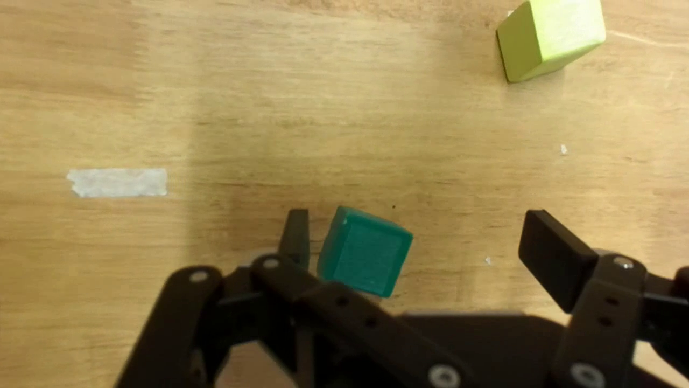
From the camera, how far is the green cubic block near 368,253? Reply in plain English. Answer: The camera is separated from the green cubic block near 368,253 by 7 in.
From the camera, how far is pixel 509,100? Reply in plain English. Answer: The camera is separated from pixel 509,100 by 8 in.
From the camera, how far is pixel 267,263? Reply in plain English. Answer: The camera is separated from pixel 267,263 by 4 in.
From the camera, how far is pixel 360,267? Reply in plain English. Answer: The camera is separated from pixel 360,267 by 7 in.
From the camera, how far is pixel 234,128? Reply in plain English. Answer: The camera is separated from pixel 234,128 by 7 in.
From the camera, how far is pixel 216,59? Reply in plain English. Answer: The camera is separated from pixel 216,59 by 7 in.
